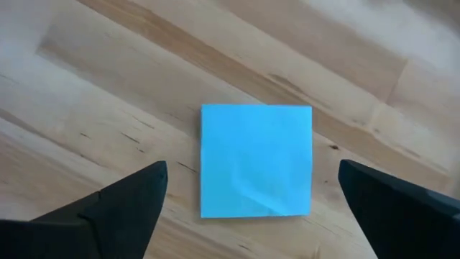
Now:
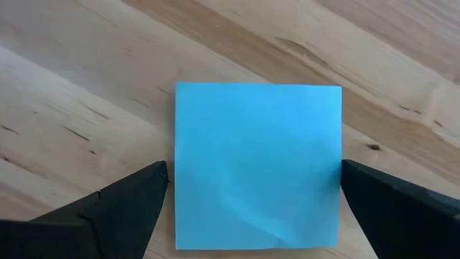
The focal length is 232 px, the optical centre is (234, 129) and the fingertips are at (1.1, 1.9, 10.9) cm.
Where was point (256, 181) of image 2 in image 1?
[256, 170]
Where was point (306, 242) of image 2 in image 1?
[290, 212]
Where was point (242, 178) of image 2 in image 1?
[246, 169]
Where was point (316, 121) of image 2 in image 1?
[295, 130]
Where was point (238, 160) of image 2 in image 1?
[244, 156]
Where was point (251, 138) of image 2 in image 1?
[252, 141]
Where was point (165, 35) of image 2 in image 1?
[192, 71]
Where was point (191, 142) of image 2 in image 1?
[212, 144]
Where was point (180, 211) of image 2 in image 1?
[204, 191]
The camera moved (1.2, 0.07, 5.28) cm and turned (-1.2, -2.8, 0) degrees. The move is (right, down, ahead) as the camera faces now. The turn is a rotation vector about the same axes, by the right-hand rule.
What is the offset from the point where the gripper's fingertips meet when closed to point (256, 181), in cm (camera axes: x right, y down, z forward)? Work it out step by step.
Same point in image 1: (256, 170)
Lens distortion: small
Corrected for the turn = (256, 170) rotated by (1.2, 2.8, 0) degrees = (267, 165)
Disparity in y = 165 − 181 = -16 px
Pixels from centre = 165 − 129 = 36 px
Depth = (focal length × move down − pixels from centre × move ahead) ÷ disparity = (232 × 0.07 − 36 × 5.28) ÷ (-16) = (16.24 − 190.08) ÷ (-16) = -173.84 ÷ (-16) = 10.9 cm
Right of the camera = (x − centre x) × depth ÷ focal length = (256 − 234) × 10.9 ÷ 232 = 1.0 cm
Down from the camera = (y − centre y) × depth ÷ focal length = (181 − 129) × 10.9 ÷ 232 = 2.4 cm
From the fingertips = (right, down, depth) − fingertips = (1.0, 2.4, 10.9) − (1.1, 1.9, 10.9) = (-0.1, 0.5, 0.0) cm
Is that point where the fingertips would close? yes
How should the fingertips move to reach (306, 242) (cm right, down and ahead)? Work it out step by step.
Same point in image 1: (290, 212)
Lens distortion: small
Corrected for the turn = (290, 212) rotated by (1.2, 2.8, 0) degrees = (302, 208)
Disparity in y = 208 − 242 = -34 px
Pixels from centre = 208 − 129 = 79 px
Depth = (focal length × move down − pixels from centre × move ahead) ÷ disparity = (232 × 0.07 − 79 × 5.28) ÷ (-34) = (16.24 − 417.12) ÷ (-34) = -400.88 ÷ (-34) = 11.8 cm
Right of the camera = (x − centre x) × depth ÷ focal length = (306 − 234) × 11.8 ÷ 232 = 3.7 cm
Down from the camera = (y − centre y) × depth ÷ focal length = (242 − 129) × 11.8 ÷ 232 = 5.7 cm
From the fingertips = (right, down, depth) − fingertips = (3.7, 5.7, 11.8) − (1.1, 1.9, 10.9) = (2.6, 3.8, 0.9) cm
Is that point where the fingertips would close? no
